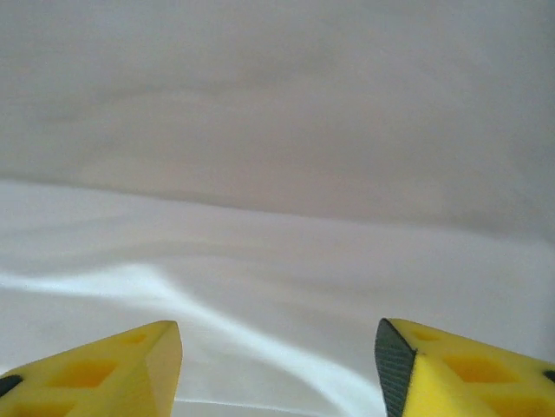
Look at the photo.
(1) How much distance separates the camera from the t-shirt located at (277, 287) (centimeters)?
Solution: Roughly 18.9 centimeters.
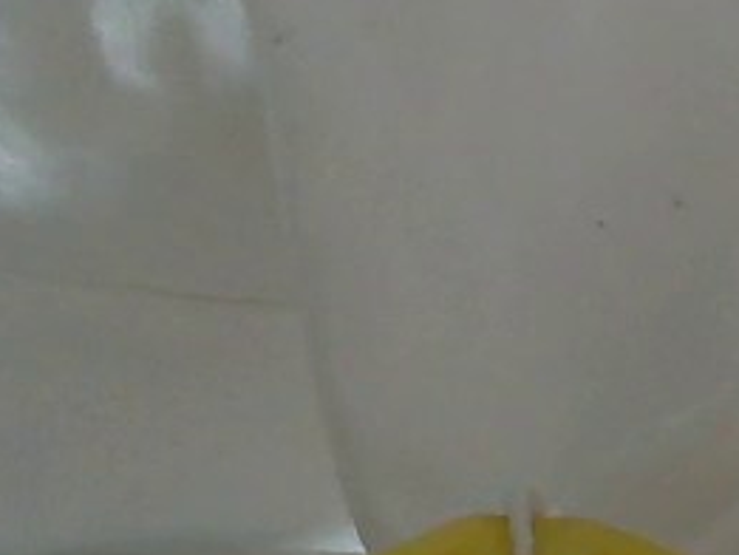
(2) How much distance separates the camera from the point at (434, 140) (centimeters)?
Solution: Roughly 18.9 centimeters.
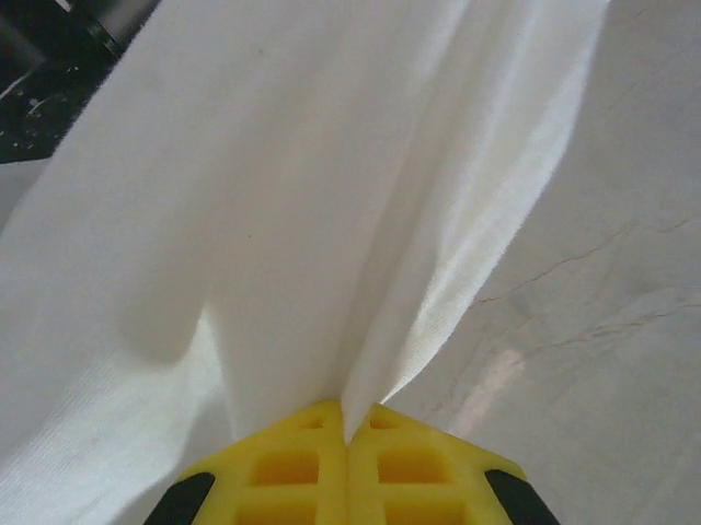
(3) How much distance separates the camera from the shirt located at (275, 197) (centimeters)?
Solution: Roughly 13.8 centimeters.
